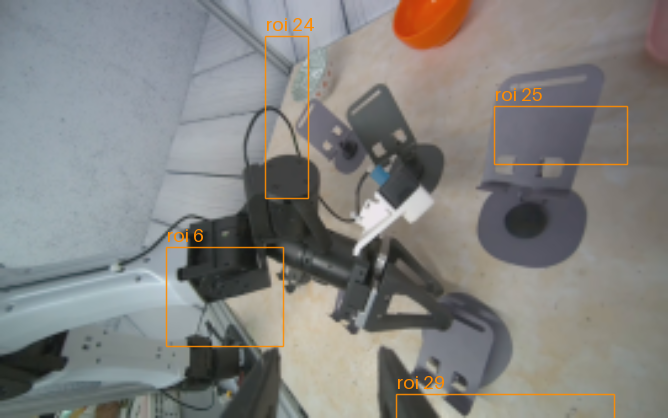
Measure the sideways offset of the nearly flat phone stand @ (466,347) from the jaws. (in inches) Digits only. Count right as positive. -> 5.4
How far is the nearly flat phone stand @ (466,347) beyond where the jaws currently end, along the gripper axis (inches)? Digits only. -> 3.8
